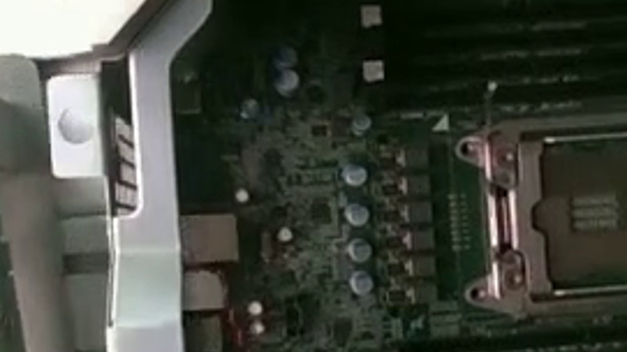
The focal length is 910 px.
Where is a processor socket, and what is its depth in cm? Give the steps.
Position in the image: (593, 202)
Opposite edges: (586, 114), (597, 310)
Size in pixels = sqrt((597 - 586)^2 + (310 - 114)^2) = 196 px
True size ≈ 7.6 cm
Depth = focal length * true size / size in pixels = 910 * 7.6 / 196 = 35.3 cm
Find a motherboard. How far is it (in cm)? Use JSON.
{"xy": [574, 269], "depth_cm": 35.1}
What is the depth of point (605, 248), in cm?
35.0
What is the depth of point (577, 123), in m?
0.351
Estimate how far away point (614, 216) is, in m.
0.350
